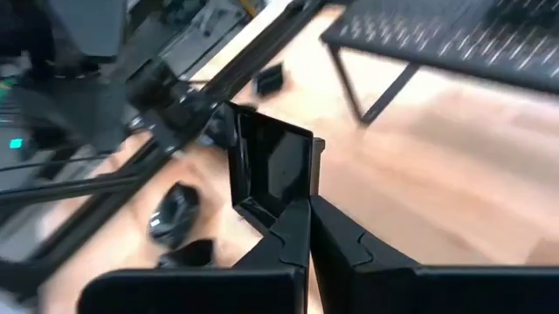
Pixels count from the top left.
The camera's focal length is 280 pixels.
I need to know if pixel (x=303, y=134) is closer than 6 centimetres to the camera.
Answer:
no
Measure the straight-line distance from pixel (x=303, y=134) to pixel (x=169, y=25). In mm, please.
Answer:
3855 millimetres
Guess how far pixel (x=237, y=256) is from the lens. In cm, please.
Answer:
33.9 centimetres
